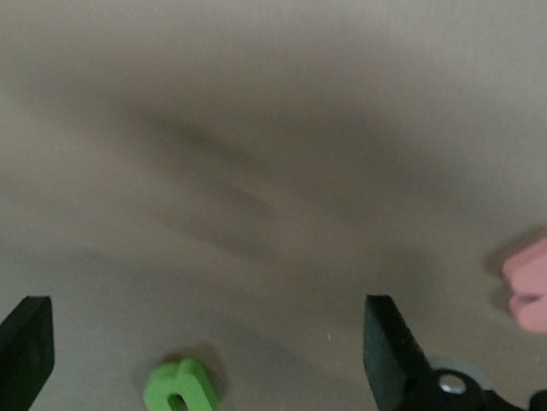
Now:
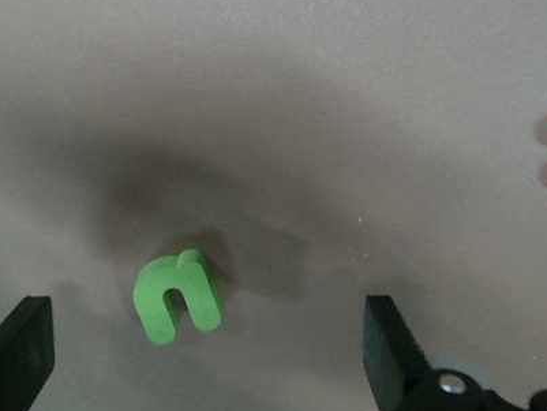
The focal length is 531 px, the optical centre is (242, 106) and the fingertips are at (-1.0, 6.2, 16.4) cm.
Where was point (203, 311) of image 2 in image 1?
out of view
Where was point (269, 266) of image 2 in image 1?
[257, 368]
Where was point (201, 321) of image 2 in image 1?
out of view
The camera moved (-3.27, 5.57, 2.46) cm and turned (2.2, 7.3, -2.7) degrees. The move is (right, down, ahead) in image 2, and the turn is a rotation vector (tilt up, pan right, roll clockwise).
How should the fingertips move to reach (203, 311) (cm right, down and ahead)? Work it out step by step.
Same point in image 1: out of view, so can't triangulate
Estimated depth ≈ 16.0 cm
Right of the camera = (x − centre x) × depth ÷ focal length = (203 − 242) × 16.0 ÷ 531 = -1.2 cm
Down from the camera = (y − centre y) × depth ÷ focal length = (311 − 106) × 16.0 ÷ 531 = 6.2 cm
From the fingertips = (right, down, depth) − fingertips = (-1.2, 6.2, 16.0) − (-1.0, 6.2, 16.4) = (-0.2, 0.0, -0.4) cm
Between the fingers? yes
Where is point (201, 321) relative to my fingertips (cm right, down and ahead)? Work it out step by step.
Same point in image 1: out of view, so can't triangulate
Estimated depth ≈ 16.0 cm
Right of the camera = (x − centre x) × depth ÷ focal length = (201 − 242) × 16.0 ÷ 531 = -1.2 cm
Down from the camera = (y − centre y) × depth ÷ focal length = (321 − 106) × 16.0 ÷ 531 = 6.5 cm
From the fingertips = (right, down, depth) − fingertips = (-1.2, 6.5, 16.0) − (-1.0, 6.2, 16.4) = (-0.2, 0.3, -0.4) cm
Between the fingers? yes
